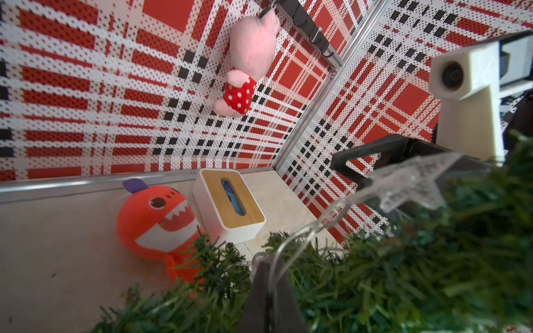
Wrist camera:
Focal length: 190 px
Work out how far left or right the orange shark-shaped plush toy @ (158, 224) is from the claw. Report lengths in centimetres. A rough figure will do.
About 17 centimetres to the left.
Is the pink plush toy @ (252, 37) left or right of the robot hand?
Left, no doubt.
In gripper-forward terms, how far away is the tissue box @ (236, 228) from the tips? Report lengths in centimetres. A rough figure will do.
Still 23 centimetres.
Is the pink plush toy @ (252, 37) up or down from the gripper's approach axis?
Move the gripper up.
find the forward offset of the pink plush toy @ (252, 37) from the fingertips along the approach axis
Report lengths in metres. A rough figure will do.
0.32 metres or so.
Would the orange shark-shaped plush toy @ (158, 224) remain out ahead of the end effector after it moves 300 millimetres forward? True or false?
False
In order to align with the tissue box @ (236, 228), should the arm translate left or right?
Confirmed: left.
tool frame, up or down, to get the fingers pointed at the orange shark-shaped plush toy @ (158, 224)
Move down.
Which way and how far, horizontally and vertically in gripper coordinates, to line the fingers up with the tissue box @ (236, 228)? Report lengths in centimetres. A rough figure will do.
It's 7 centimetres to the left and 20 centimetres down in the gripper's frame.
